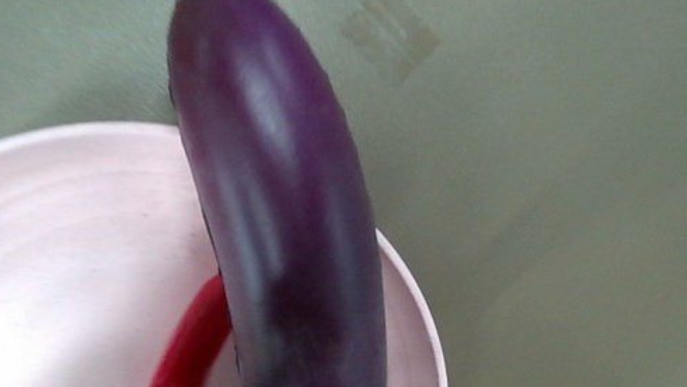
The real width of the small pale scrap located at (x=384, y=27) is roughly 3 cm.
